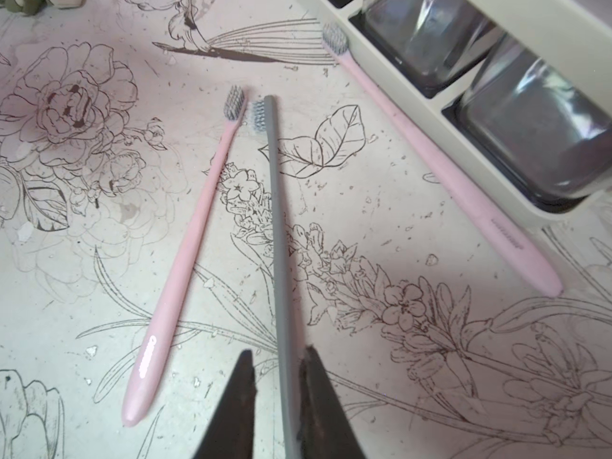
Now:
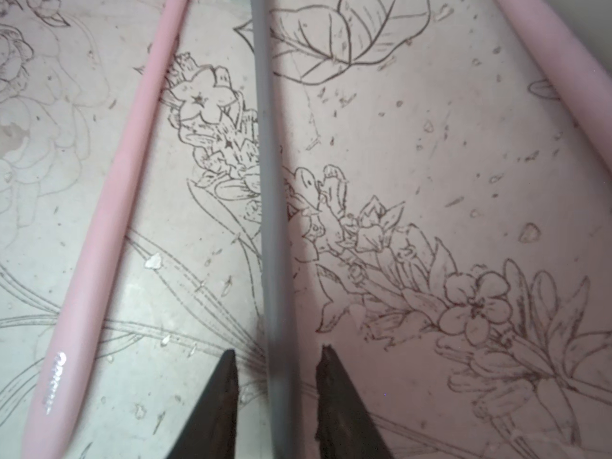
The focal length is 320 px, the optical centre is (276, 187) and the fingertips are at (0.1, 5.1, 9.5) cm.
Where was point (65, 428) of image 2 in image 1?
[149, 395]
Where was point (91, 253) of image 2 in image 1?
[172, 279]
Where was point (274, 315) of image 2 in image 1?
[281, 313]
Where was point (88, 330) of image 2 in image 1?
[167, 328]
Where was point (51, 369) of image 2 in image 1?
[143, 354]
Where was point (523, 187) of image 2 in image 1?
[425, 233]
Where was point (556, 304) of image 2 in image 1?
[452, 303]
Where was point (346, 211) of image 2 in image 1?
[323, 249]
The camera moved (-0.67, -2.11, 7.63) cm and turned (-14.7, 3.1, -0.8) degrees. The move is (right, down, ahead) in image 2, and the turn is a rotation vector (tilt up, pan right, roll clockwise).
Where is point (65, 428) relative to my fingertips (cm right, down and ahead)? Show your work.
In image 1: (149, 395)
Lens distortion: small
Without the rotation = (149, 395) rotated by (14.7, -3.1, 0.8) degrees = (143, 294)
Disparity in y = 294 - 428 = -134 px
Pixels from centre = 294 - 187 = 107 px
Depth = (focal length * move down - pixels from centre * move ahead) / disparity = (320 * (-2.11) - 107 * 7.63) / (-134) = (-675.2 - 816.41) / (-134) = -1491.61 / (-134) = 11.1 cm
Right of the camera ~ -7.3 cm
Down from the camera ~ 7.8 cm
Offset = (right, down, depth) - fingertips = (-7.3, 7.8, 11.1) - (0.1, 5.1, 9.5) = (-7.4, 2.7, 1.6) cm
Between the fingers? no
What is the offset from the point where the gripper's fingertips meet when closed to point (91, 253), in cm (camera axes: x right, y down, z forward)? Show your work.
In image 1: (172, 279)
Lens distortion: small
Without the rotation = (172, 279) rotated by (14.7, -3.1, 0.8) degrees = (156, 194)
Disparity in x = 156 - 91 = 65 px
Pixels from centre = 156 - 276 = -120 px
Depth = (focal length * move right - pixels from centre * move ahead) / disparity = (320 * (-0.67) - (-120) * 7.63) / 65 = (-214.4 - (-915.6)) / 65 = 701.2 / 65 = 10.8 cm
Right of the camera = (x - centre x) * depth / focal length = (91 - 276) * 10.8 / 320 = -6.2 cm
Down from the camera = (y - centre y) * depth / focal length = (253 - 187) * 10.8 / 320 = 2.2 cm
Offset = (right, down, depth) - fingertips = (-6.2, 2.2, 10.8) - (0.1, 5.1, 9.5) = (-6.3, -2.9, 1.3) cm
Between the fingers? no
